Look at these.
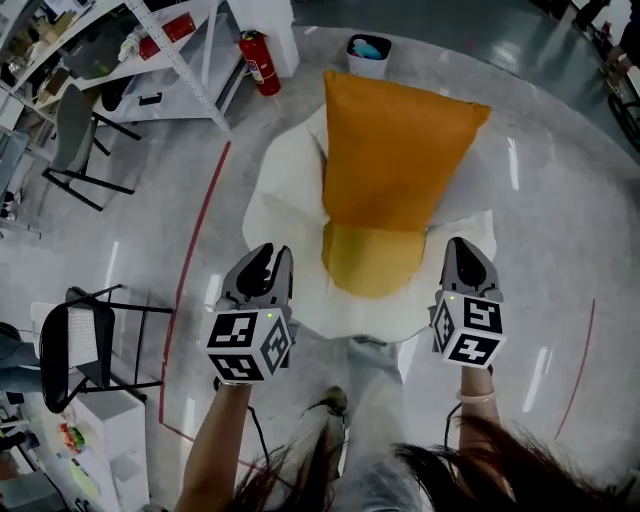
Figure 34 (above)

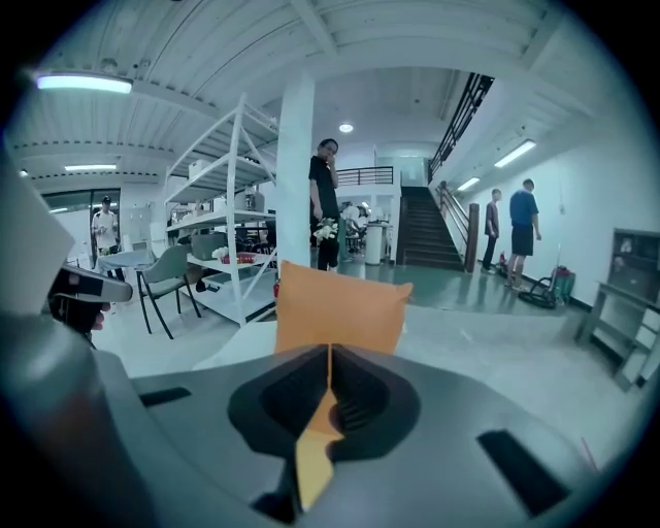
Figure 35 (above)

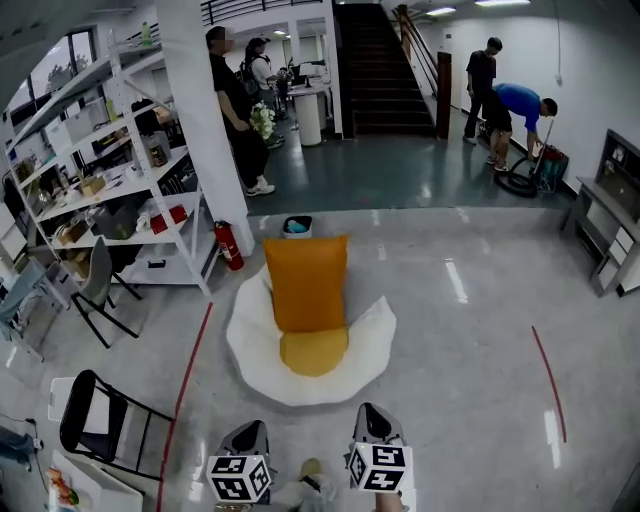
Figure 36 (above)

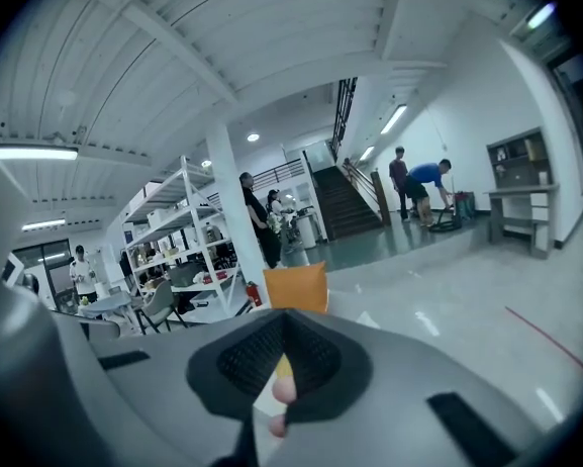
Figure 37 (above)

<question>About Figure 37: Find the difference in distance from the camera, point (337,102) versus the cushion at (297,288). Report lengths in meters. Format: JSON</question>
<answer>{"result_m": 2.76}</answer>
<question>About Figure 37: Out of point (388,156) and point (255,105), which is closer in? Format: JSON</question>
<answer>{"result": "point (255,105)"}</answer>
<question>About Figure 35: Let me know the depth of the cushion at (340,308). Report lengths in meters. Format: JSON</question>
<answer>{"result_m": 0.38}</answer>
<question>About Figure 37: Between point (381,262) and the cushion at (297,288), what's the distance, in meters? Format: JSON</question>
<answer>{"result_m": 1.27}</answer>
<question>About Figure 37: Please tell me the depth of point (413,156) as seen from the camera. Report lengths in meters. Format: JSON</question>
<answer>{"result_m": 2.90}</answer>
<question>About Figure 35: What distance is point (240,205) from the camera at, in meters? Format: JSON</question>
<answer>{"result_m": 1.13}</answer>
